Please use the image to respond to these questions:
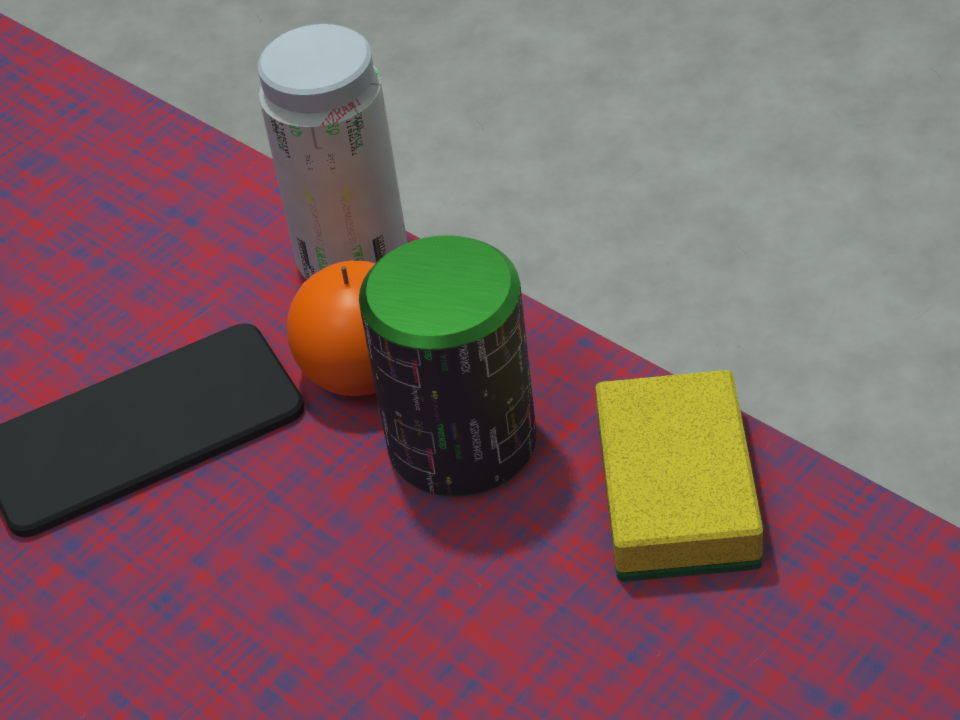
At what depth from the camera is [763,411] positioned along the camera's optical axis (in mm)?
1787

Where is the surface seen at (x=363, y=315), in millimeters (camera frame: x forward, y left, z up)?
(852, 53, 20)

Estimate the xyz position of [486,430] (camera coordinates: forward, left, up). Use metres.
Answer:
(0.877, -0.003, -0.033)

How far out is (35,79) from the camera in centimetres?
118.1

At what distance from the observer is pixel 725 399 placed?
2.956 ft

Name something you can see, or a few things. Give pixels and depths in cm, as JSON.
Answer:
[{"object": "can", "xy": [450, 364], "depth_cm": 84.1}, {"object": "phone", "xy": [141, 427], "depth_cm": 95.2}]

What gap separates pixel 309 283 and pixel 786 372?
0.959 m

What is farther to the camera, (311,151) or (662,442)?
(311,151)

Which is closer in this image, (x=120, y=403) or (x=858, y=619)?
(x=858, y=619)

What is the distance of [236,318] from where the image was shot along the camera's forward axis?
101.3 cm

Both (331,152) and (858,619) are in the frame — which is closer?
(858,619)

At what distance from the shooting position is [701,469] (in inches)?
34.33

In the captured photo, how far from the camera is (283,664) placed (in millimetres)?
852

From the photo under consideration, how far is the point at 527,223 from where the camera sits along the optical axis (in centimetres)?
200.3

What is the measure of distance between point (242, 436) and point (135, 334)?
0.108 meters

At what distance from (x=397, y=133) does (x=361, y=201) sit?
1.172 metres

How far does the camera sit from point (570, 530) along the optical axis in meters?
0.891

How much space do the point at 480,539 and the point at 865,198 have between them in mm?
1189
